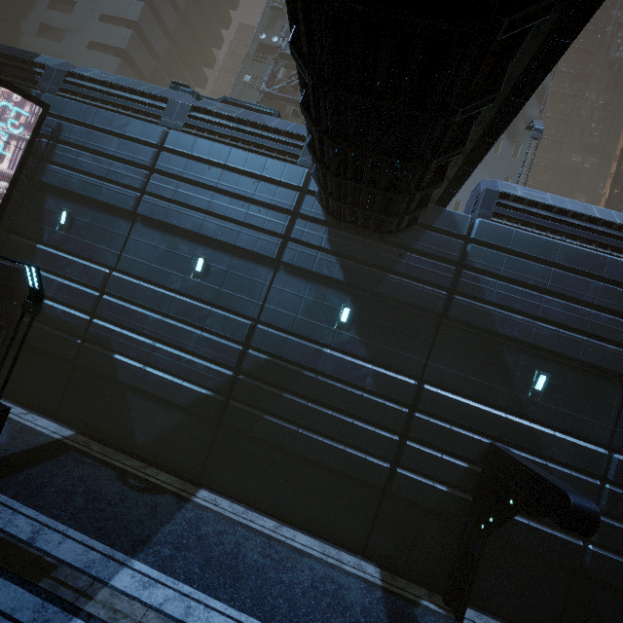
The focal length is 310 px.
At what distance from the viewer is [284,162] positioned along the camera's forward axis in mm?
11625

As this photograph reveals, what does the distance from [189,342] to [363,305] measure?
635 cm

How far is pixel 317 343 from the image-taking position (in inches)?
439

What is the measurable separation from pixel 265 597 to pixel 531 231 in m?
13.5

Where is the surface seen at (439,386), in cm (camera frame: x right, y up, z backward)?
(436, -257, -1060)

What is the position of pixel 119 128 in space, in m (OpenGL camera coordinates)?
(-7.63, 7.25, -12.37)

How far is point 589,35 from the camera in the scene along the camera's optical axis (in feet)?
163

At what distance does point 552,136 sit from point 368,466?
207ft

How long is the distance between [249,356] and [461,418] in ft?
23.9

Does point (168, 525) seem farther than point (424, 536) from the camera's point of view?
No

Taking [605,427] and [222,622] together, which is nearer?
[222,622]

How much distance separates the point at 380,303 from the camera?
10875 millimetres

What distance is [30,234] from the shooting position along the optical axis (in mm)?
12500

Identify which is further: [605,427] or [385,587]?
[605,427]

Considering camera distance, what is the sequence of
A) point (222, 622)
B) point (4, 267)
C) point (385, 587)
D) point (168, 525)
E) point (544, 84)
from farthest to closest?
1. point (544, 84)
2. point (4, 267)
3. point (385, 587)
4. point (168, 525)
5. point (222, 622)

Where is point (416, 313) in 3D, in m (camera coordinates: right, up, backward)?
(3.60, -0.08, -10.72)

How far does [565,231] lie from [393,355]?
24.1ft

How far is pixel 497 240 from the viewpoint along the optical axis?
34.5ft

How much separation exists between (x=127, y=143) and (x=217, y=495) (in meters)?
13.6

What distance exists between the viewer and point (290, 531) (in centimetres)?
1012

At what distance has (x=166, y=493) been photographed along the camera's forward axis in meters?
9.82

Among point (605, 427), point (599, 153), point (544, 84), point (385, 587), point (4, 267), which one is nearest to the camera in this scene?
point (385, 587)

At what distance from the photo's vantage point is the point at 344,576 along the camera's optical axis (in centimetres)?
897
